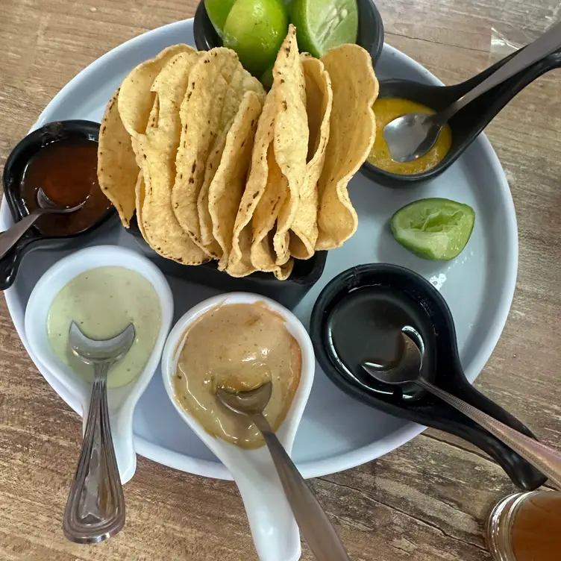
longest side of the black ladle near [435, 364] = 15.4 centimetres
the white dipping dish near [65, 373] depth (from camera) = 39.1 centimetres
the white dipping dish near [65, 373] aperture needed = 7.1 centimetres
required jaw opening for the green lime near [433, 227] = 4.6 centimetres
required jaw opening for the black ladle near [435, 364] = 6.1 centimetres
